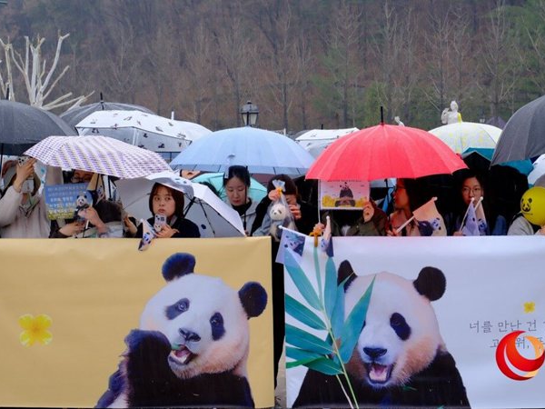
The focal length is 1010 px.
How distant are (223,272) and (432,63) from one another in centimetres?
3954

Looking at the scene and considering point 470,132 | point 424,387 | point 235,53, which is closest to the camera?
point 424,387

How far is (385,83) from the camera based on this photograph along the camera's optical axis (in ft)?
140

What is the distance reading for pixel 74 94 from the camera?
2128 inches

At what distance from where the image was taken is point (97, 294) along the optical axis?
633cm

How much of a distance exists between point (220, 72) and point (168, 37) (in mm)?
10328

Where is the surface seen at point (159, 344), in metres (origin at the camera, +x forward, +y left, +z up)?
(6.31, 0.70, -0.86)

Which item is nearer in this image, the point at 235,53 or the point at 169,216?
the point at 169,216

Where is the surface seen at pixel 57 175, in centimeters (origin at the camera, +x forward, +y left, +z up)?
(688, 145, 19)

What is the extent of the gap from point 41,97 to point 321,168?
2500cm

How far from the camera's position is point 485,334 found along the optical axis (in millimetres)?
6210

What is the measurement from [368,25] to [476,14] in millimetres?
8027

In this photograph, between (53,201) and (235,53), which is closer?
(53,201)

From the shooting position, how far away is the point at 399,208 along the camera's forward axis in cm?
681

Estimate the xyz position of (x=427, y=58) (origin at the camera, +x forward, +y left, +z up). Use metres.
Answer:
(49.45, -7.58, 7.14)

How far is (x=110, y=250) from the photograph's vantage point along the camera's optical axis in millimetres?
6329

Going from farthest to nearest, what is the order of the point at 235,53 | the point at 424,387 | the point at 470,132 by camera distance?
the point at 235,53 → the point at 470,132 → the point at 424,387

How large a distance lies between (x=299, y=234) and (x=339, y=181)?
0.42 m

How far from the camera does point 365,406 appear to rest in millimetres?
6251

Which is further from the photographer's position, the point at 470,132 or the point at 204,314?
the point at 470,132

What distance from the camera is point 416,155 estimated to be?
20.4 feet

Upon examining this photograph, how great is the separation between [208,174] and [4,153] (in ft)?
12.2

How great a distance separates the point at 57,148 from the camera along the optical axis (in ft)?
20.3
